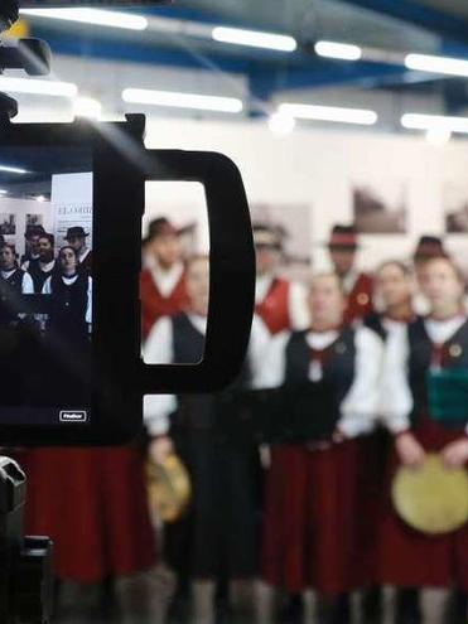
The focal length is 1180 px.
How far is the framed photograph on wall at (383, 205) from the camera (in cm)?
502.7
